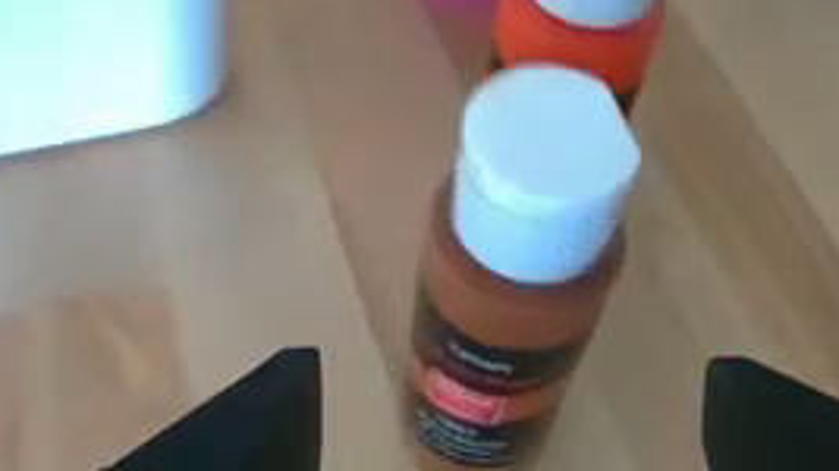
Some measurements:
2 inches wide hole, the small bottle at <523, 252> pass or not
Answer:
Yep.
